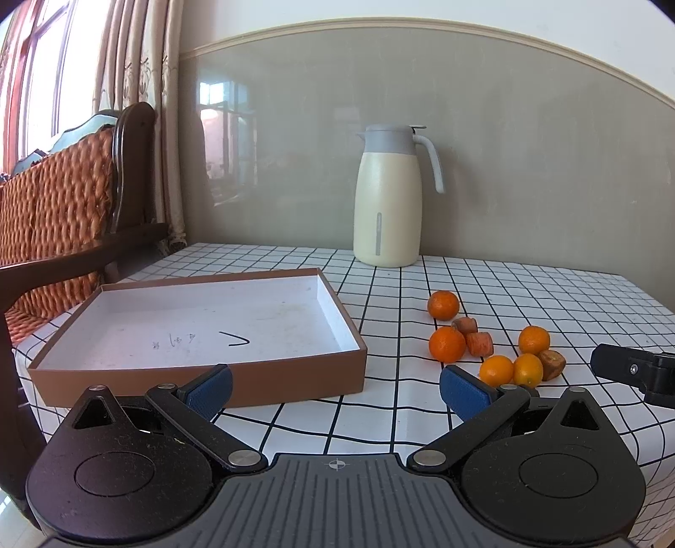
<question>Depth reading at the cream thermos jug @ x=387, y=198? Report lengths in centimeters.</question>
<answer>54.7cm</answer>
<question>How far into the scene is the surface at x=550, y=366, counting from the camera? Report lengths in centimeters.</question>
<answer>26.0cm</answer>
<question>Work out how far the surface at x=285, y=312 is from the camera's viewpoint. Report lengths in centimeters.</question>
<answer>40.9cm</answer>
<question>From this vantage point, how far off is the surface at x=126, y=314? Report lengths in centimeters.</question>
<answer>38.0cm</answer>
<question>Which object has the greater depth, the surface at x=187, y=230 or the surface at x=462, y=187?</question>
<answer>the surface at x=187, y=230</answer>
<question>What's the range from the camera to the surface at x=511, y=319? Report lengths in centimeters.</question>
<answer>39.9cm</answer>
